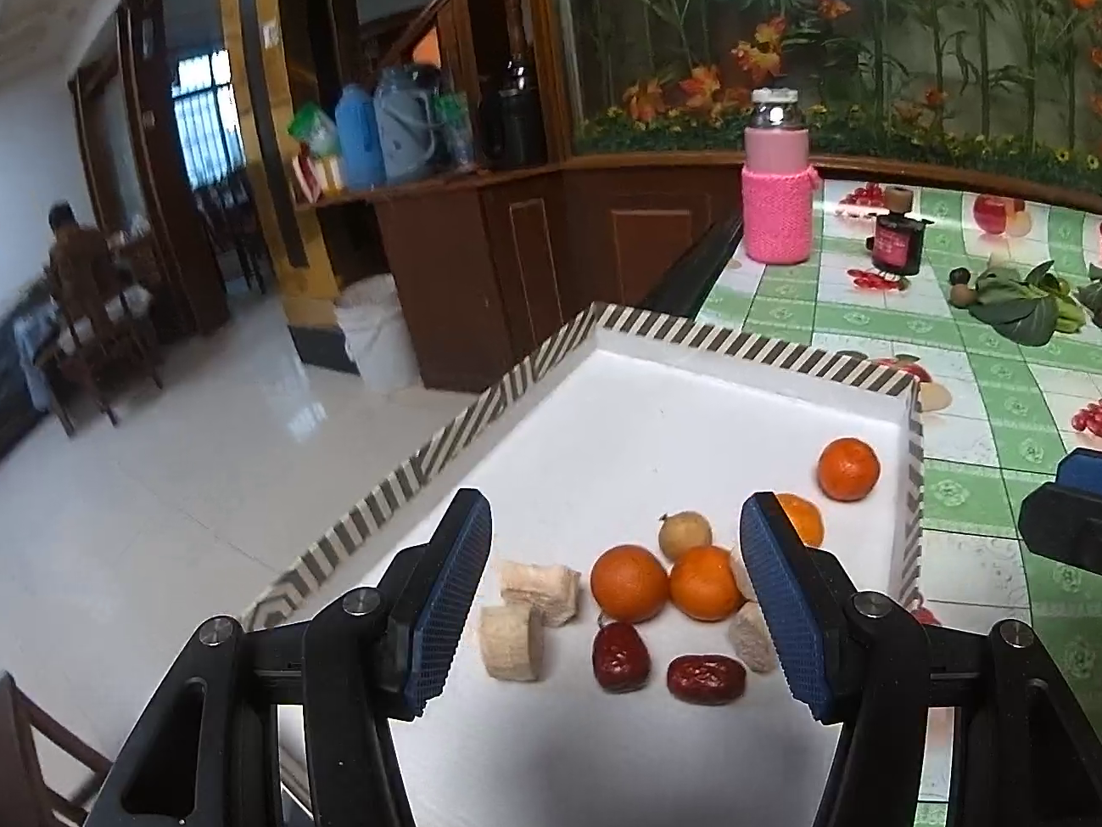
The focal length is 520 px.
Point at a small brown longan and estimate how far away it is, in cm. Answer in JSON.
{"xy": [686, 534], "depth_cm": 21.0}
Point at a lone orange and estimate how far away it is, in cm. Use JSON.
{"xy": [849, 469], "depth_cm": 23.5}
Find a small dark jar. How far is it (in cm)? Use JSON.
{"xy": [895, 242], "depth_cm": 48.2}
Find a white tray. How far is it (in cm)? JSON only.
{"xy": [679, 407], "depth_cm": 32.0}
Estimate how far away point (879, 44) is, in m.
1.034
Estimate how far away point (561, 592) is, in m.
0.186
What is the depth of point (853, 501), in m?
0.244
